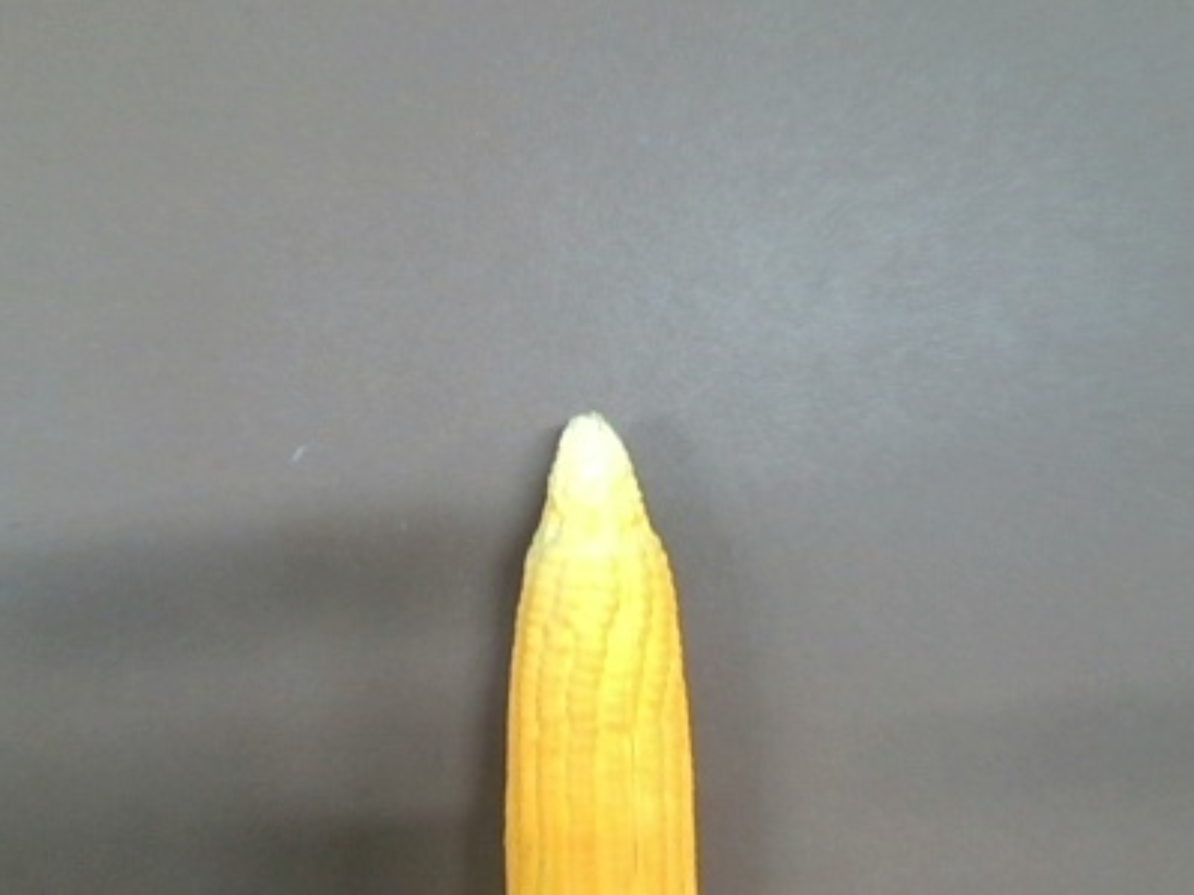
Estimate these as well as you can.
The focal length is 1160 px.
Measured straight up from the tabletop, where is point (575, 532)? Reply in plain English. It's 1.3 inches up.
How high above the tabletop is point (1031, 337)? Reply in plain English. Its height is 0.0 inches.
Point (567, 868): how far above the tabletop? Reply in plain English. Its height is 1.7 inches.
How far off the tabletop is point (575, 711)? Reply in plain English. Its height is 1.6 inches.
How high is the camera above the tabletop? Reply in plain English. It's 11.9 inches up.
